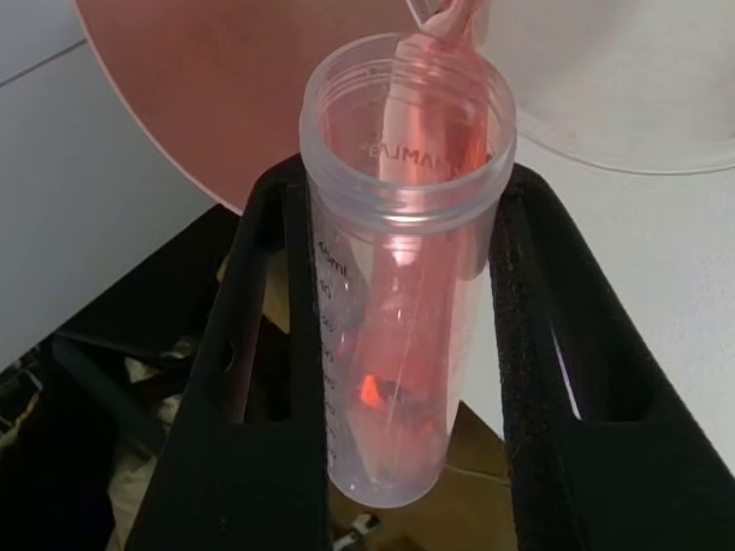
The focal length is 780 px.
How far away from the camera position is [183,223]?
798 millimetres

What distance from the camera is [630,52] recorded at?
0.784 feet

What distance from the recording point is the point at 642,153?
258 millimetres

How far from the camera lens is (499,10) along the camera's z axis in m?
0.261

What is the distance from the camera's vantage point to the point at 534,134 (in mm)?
281

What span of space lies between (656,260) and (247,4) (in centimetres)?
17.7

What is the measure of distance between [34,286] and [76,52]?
0.826ft

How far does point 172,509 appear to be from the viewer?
72mm

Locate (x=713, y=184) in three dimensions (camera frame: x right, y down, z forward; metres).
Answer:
(0.110, -0.029, 0.248)

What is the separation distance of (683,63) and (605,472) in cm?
19.0

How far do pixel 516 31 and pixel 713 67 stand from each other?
0.065 metres

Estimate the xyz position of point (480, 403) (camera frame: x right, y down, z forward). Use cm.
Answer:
(5.6, 6.4, 40.0)

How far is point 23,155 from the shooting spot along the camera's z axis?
462 millimetres

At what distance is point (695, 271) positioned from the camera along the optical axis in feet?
0.893

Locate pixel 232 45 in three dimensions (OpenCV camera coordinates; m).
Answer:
(-0.051, -0.088, 0.288)

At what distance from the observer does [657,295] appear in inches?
11.40
